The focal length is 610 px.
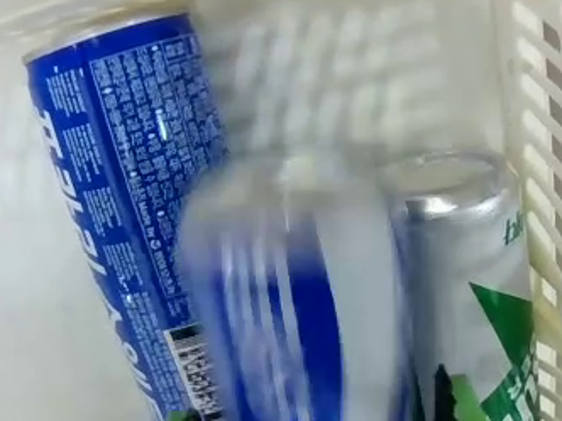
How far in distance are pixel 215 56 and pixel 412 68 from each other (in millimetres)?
65

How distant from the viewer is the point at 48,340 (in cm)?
23.2

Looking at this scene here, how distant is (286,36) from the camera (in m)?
0.20

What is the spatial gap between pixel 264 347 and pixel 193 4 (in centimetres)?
11.8

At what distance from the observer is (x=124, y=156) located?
0.16 meters

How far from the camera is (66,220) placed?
0.22 meters

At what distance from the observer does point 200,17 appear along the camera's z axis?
195 mm

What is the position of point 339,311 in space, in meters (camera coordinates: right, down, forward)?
(0.012, 0.021, 0.128)

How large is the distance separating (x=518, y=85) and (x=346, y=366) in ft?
0.38

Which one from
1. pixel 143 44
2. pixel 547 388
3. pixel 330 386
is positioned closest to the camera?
pixel 330 386

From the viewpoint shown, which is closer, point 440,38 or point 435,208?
point 435,208

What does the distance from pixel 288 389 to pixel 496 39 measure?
137mm

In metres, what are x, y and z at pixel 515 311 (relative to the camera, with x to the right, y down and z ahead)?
(0.073, 0.031, 0.179)

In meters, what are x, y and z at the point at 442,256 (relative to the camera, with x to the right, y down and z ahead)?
(0.047, 0.013, 0.173)

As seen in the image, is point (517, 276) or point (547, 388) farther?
point (547, 388)

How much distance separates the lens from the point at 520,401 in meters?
0.19

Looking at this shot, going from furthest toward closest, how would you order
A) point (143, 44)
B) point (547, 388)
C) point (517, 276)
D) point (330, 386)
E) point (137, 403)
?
point (137, 403) → point (547, 388) → point (517, 276) → point (143, 44) → point (330, 386)

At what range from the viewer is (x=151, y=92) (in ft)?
0.52

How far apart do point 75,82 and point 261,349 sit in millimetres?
84

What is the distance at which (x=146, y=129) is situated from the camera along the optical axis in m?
0.16

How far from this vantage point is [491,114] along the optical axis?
0.20 m

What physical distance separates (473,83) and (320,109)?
2.09 inches

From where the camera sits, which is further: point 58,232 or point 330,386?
point 58,232
